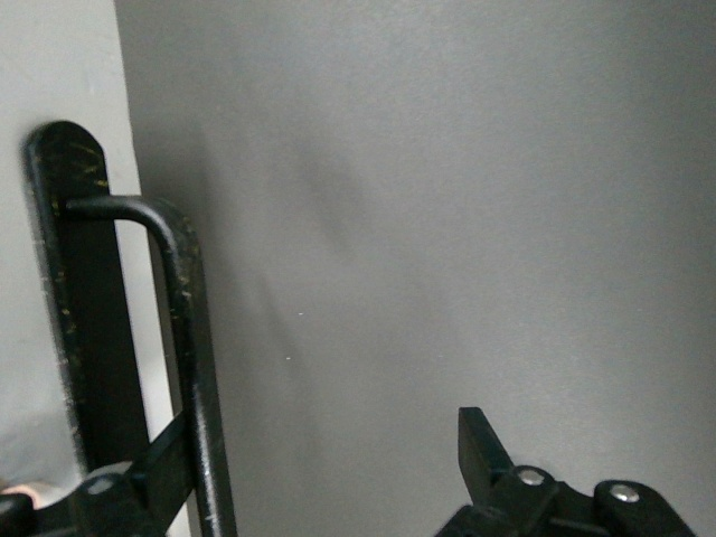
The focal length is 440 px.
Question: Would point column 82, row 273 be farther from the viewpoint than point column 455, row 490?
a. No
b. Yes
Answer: a

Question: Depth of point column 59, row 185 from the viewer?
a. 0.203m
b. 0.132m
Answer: b

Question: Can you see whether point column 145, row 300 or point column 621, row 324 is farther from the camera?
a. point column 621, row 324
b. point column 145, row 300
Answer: a

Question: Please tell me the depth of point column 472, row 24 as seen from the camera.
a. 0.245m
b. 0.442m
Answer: a

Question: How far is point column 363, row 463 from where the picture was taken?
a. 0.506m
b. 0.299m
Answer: b

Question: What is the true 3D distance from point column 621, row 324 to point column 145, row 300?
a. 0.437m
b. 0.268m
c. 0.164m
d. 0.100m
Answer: b

